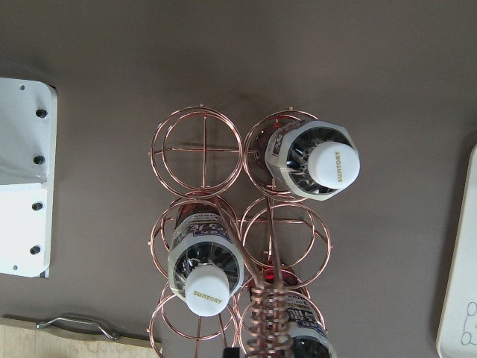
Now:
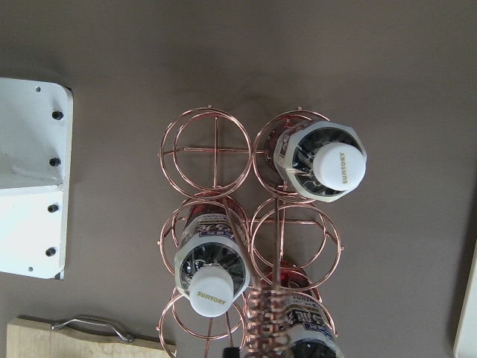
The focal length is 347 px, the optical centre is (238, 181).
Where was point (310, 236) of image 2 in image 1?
[298, 235]
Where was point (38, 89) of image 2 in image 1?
[22, 88]
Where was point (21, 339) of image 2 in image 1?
[6, 339]
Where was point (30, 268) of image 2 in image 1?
[15, 267]
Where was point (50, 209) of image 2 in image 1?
[34, 207]
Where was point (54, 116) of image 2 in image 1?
[37, 114]
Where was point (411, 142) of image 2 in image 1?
[399, 143]
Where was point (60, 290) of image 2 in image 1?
[45, 289]
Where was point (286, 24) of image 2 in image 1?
[276, 23]
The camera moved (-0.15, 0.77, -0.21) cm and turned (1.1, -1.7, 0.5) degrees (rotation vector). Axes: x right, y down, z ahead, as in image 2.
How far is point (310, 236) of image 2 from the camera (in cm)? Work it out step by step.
In image 1: (298, 235)
Lens distortion: small
With the camera's turn undone = (298, 235) rotated by (-1.1, 1.7, -0.5) degrees = (309, 242)
Shift in y = 242 − 236 = 6 px, too small to triangulate
Depth by eye ≈ 44.4 cm
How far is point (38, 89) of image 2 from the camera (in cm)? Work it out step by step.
In image 1: (22, 88)
Lens distortion: small
With the camera's turn undone = (22, 88) rotated by (-1.1, 1.7, -0.5) degrees = (36, 98)
Shift in y = 98 − 89 = 9 px, too small to triangulate
Depth by eye ≈ 42.9 cm
